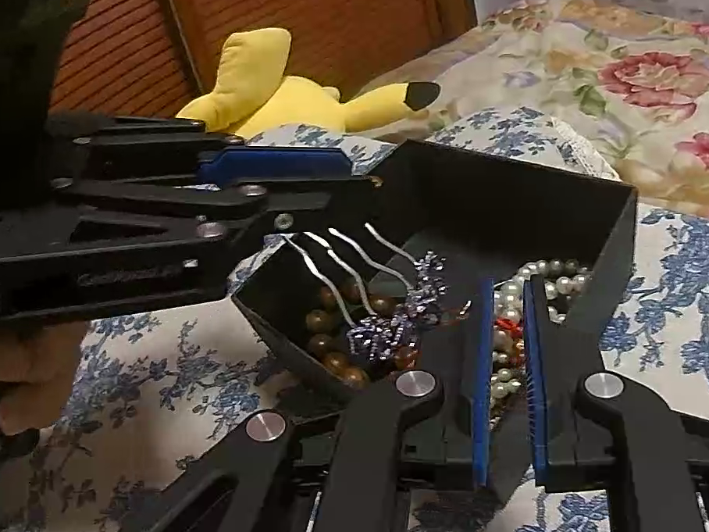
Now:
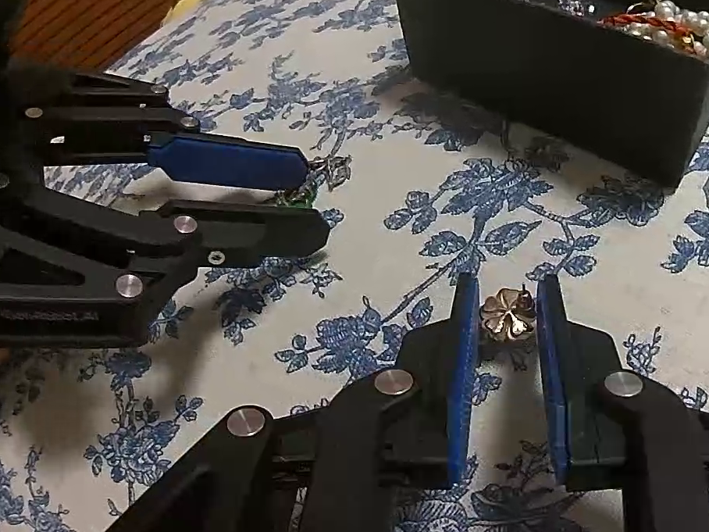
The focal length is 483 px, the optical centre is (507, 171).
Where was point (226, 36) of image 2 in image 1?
hidden
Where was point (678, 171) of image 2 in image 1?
[496, 498]
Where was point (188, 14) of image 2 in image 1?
hidden
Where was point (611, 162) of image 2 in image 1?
hidden
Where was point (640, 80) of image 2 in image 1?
hidden
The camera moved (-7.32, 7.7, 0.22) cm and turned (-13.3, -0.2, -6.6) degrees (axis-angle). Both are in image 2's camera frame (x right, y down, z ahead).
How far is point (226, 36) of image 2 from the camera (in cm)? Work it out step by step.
Same point in image 1: hidden, so can't triangulate
Depth by eye: about 27.4 cm
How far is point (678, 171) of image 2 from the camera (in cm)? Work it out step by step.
Same point in image 1: (496, 498)
Lens distortion: too large to triangulate
Depth by eye: about 16.0 cm
